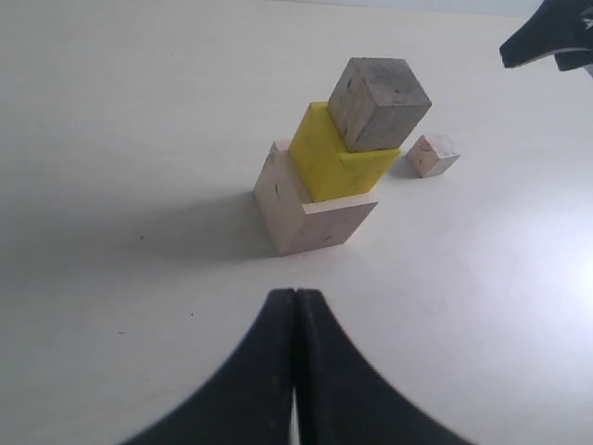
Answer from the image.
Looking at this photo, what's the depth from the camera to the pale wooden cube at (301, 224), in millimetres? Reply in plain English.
Seen from the camera, the pale wooden cube at (301, 224) lies at a depth of 396 millimetres.
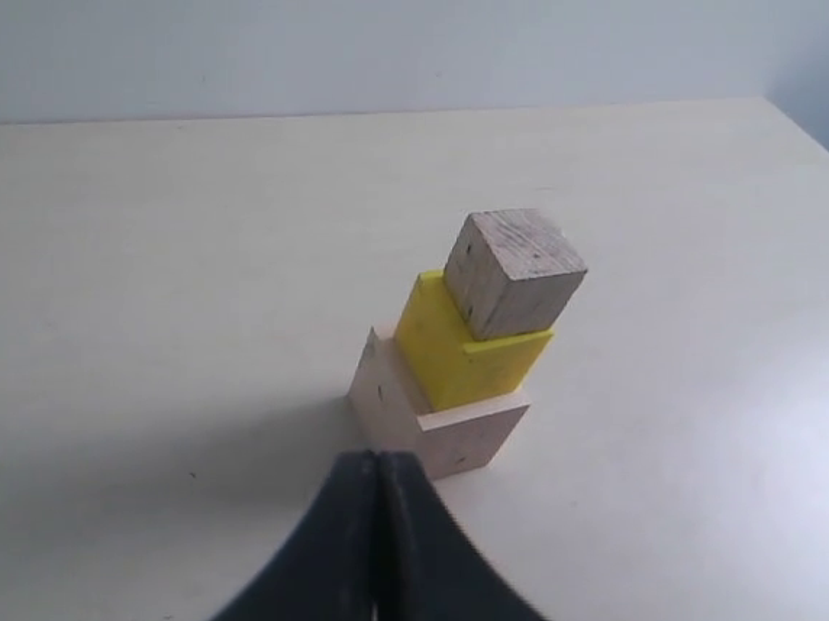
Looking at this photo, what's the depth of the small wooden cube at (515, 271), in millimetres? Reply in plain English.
Seen from the camera, the small wooden cube at (515, 271) lies at a depth of 353 millimetres.
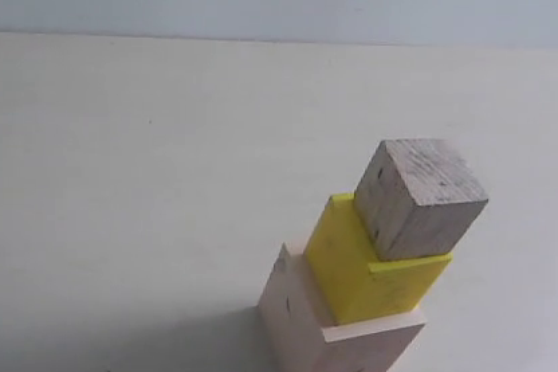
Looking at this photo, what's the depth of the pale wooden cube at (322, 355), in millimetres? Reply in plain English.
Seen from the camera, the pale wooden cube at (322, 355) lies at a depth of 425 millimetres.
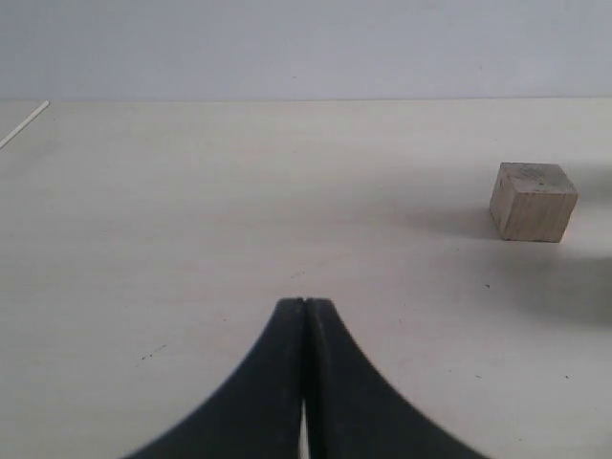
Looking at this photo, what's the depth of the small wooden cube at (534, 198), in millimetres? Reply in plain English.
Seen from the camera, the small wooden cube at (534, 198) lies at a depth of 384 millimetres.
